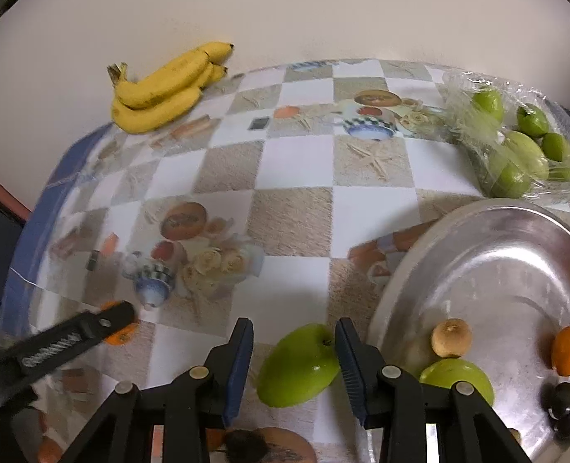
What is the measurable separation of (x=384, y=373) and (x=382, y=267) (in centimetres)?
9.9

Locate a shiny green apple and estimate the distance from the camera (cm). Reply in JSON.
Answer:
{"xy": [299, 367], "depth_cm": 10.9}

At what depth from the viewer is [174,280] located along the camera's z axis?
0.633 feet

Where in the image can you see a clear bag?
[520, 140]

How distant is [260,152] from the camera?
0.239m

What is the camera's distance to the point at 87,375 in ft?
0.550

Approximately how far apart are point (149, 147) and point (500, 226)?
40.0cm

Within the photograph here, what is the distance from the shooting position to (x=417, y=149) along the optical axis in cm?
20.1

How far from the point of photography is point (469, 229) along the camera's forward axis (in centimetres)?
13.3

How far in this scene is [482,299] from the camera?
13.0cm

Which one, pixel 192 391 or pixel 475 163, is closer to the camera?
pixel 192 391

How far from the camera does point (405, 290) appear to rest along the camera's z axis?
0.122 meters

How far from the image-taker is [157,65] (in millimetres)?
342

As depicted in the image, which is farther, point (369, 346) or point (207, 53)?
point (207, 53)

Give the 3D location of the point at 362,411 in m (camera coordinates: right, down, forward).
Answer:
(0.024, 0.055, 0.061)

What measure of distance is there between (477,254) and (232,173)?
0.712 feet

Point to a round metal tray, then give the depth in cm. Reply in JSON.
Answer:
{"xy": [499, 240], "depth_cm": 13.6}

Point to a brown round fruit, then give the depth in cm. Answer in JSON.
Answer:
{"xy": [451, 338], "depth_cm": 11.0}

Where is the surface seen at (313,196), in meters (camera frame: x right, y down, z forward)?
(0.022, -0.028, 0.200)

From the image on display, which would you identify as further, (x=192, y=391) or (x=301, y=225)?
(x=301, y=225)

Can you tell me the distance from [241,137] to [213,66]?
194mm
